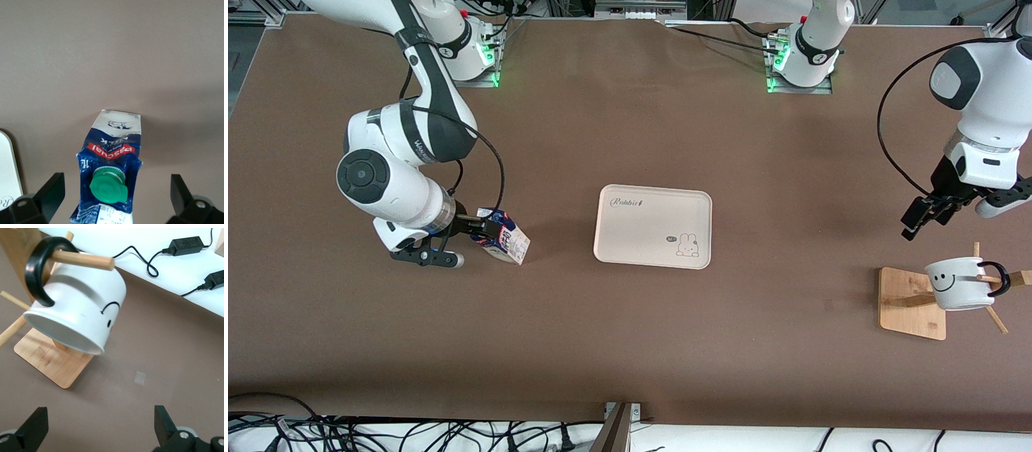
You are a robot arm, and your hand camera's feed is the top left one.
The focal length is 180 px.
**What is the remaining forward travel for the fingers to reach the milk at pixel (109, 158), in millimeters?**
17 millimeters

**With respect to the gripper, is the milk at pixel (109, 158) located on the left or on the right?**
Left

